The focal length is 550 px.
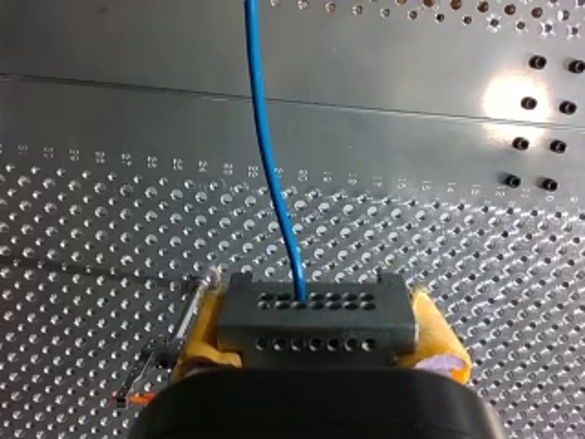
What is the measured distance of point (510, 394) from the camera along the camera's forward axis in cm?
49.4

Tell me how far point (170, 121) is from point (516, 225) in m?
0.29

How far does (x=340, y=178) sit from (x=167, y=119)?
0.14m

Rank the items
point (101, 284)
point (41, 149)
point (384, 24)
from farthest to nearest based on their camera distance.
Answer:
point (101, 284), point (41, 149), point (384, 24)

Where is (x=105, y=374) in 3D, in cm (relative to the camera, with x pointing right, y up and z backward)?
(-16.7, -13.8, -49.5)

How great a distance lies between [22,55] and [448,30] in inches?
12.42

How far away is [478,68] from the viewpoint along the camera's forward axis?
41.4cm

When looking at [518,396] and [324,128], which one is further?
[518,396]

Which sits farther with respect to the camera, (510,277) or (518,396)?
(518,396)

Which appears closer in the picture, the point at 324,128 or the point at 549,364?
the point at 324,128

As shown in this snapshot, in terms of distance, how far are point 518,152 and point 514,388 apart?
0.22 meters

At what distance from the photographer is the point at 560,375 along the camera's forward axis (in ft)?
1.60

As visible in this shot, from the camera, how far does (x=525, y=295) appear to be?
0.47 metres

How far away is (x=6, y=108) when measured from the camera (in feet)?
1.41

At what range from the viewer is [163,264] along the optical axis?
0.46m

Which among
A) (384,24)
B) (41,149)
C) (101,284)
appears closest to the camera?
(384,24)

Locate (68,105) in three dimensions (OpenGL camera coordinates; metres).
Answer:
(-0.170, 0.087, -0.429)

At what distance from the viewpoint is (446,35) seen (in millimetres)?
408

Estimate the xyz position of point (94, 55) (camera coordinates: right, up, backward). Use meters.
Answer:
(-0.147, 0.121, -0.418)

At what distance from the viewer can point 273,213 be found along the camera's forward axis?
44.9 cm

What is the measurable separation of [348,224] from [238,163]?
0.333 feet

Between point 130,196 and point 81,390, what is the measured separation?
190 millimetres

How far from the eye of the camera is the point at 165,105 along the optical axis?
42.7 centimetres
